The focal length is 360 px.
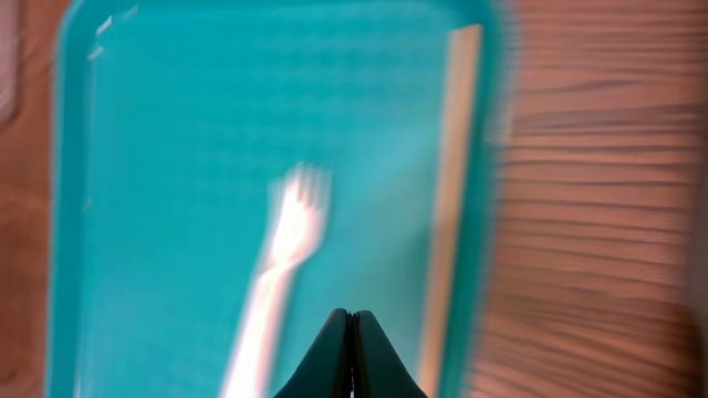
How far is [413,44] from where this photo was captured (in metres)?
0.187

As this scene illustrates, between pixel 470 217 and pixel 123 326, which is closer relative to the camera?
pixel 470 217

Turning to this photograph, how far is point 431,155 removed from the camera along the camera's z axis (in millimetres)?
187

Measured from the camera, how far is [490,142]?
179 mm

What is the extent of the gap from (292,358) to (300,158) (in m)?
0.124

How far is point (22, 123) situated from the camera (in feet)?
0.965

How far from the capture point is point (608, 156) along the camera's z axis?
164 millimetres

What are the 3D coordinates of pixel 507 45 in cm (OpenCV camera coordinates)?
(7.7, -7.4, 17.5)

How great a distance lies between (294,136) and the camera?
0.213 meters

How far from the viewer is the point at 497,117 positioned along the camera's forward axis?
17.8 centimetres

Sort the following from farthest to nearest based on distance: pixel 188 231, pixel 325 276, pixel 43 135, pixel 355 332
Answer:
pixel 43 135 → pixel 188 231 → pixel 325 276 → pixel 355 332

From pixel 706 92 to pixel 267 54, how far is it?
215 millimetres

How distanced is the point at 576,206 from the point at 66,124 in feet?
1.108

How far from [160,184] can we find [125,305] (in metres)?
0.099

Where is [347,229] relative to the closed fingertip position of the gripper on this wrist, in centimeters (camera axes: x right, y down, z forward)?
(-0.1, -1.7, 11.1)

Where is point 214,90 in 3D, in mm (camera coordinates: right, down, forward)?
(-87, -69, 228)

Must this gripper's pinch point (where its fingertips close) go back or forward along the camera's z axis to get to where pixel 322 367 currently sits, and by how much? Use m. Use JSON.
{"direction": "back", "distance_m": 0.032}

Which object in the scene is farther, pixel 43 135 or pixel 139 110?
pixel 43 135

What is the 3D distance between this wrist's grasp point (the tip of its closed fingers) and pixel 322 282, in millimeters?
120

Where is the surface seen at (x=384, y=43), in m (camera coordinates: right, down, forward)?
(0.018, -0.083, 0.192)

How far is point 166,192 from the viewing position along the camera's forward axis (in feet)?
0.807

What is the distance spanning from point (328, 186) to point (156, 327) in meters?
0.169

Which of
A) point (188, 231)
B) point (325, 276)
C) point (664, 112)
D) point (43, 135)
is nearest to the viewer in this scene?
point (664, 112)

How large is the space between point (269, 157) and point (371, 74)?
0.078m

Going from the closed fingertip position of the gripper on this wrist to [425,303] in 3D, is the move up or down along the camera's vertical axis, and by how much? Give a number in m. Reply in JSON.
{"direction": "down", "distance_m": 0.022}

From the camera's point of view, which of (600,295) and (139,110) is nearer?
(600,295)

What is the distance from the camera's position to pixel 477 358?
0.616ft
